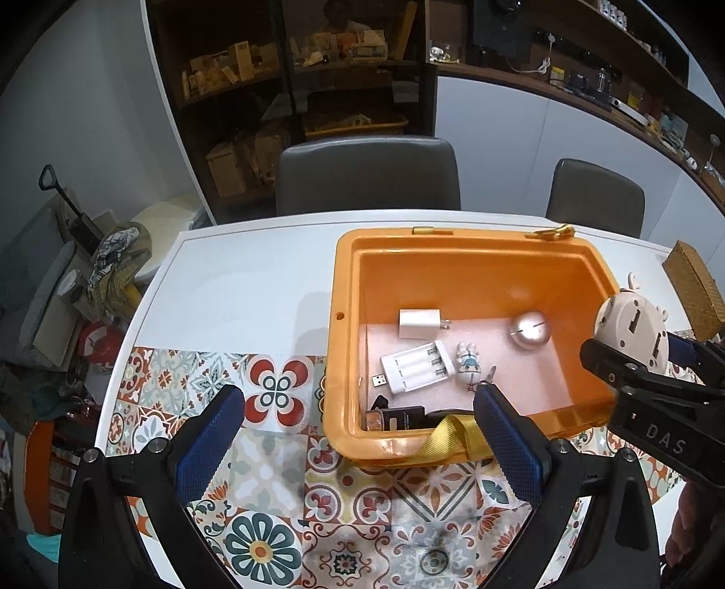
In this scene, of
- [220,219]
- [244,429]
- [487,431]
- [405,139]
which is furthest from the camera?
[220,219]

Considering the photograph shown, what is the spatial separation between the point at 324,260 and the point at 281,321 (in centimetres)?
12.5

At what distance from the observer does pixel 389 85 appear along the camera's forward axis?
0.92 m

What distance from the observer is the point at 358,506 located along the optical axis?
0.23 metres

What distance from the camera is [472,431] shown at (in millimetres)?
133

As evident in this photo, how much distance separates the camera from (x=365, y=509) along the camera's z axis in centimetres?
23.1

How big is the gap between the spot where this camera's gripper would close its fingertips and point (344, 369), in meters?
0.05

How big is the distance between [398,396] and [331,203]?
406 millimetres

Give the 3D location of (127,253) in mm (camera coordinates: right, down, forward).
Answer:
(-983, -234, 858)

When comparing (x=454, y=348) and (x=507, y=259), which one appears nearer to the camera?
(x=507, y=259)

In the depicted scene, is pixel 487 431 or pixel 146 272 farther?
pixel 146 272

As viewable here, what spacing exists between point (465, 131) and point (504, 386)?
752 millimetres

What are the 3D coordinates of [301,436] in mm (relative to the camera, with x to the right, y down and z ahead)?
(-64, 143, 281)

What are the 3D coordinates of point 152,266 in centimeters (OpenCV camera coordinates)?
(-80.0, -16.2, 85.6)

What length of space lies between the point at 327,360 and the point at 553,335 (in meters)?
0.31

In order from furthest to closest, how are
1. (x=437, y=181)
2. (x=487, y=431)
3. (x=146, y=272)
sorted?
(x=146, y=272) > (x=437, y=181) > (x=487, y=431)

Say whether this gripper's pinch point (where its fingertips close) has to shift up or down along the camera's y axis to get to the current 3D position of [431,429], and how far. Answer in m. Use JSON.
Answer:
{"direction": "down", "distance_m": 0.037}

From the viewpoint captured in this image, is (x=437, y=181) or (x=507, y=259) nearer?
(x=507, y=259)

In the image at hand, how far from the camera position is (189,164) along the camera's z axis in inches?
30.59

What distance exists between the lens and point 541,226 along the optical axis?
46.6 cm

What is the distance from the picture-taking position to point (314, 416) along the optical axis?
29.6cm

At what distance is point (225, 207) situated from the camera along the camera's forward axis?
3.313 ft

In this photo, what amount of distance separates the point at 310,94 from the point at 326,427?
124.9 cm

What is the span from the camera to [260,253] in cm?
46.1

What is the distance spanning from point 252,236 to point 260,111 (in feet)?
3.63

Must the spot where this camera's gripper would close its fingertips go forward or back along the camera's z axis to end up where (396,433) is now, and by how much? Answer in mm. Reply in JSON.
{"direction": "forward", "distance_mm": 19}

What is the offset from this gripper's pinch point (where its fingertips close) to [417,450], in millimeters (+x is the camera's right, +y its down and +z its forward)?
(33, 45, 10)
